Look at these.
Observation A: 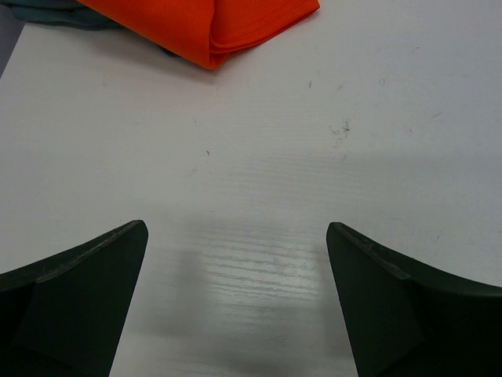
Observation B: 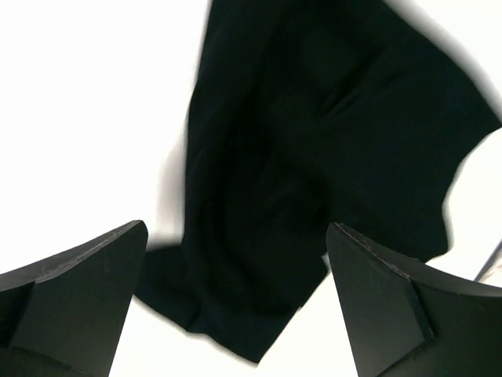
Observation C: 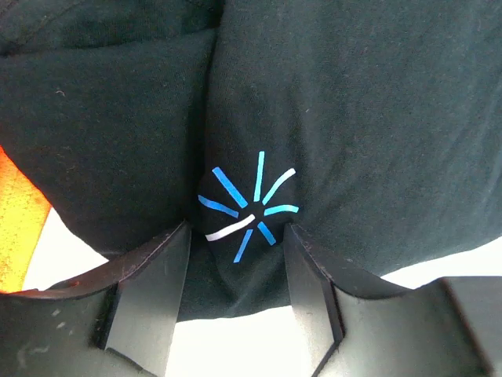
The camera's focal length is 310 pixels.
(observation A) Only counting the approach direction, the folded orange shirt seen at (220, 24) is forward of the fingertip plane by 15.1 centimeters.
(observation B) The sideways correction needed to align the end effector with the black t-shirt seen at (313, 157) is 5.9 centimeters right.
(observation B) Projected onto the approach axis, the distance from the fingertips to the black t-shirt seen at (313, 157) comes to 10.1 centimeters.
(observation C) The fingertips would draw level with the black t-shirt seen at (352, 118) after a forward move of 2.9 centimeters.
